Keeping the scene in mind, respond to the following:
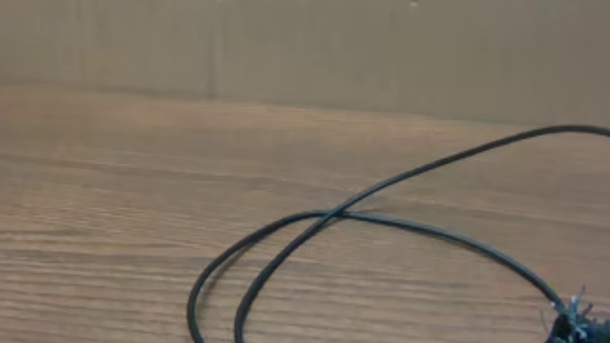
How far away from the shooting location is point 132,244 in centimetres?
42.8

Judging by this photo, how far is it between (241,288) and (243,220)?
0.076 meters

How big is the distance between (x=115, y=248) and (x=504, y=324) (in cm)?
25.2

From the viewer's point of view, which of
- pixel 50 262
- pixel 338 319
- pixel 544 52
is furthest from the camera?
pixel 544 52

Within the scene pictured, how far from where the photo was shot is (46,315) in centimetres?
36.4

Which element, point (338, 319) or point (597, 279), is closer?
point (338, 319)

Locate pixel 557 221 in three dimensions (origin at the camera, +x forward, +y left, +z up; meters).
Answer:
(0.482, -0.186, -0.036)

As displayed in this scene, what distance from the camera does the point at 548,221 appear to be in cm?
48.2

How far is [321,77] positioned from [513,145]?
195mm

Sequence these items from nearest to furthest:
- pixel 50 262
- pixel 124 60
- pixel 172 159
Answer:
1. pixel 50 262
2. pixel 172 159
3. pixel 124 60

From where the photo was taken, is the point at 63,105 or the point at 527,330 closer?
the point at 527,330

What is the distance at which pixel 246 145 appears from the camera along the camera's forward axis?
1.857 feet

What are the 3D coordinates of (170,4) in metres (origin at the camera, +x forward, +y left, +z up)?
(0.618, 0.139, 0.172)

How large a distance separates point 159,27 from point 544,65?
0.383 m

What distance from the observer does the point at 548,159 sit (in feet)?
1.861

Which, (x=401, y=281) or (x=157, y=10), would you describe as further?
(x=157, y=10)

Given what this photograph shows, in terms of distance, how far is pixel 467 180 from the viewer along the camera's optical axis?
1.738 feet

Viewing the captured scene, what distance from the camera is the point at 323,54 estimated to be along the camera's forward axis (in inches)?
24.53

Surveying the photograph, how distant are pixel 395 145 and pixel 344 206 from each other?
0.417 ft

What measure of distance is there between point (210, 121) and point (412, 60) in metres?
0.208

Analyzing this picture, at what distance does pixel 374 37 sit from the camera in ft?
1.996

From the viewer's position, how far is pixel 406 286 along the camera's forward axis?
408mm

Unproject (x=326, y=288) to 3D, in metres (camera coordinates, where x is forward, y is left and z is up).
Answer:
(0.401, -0.013, -0.073)
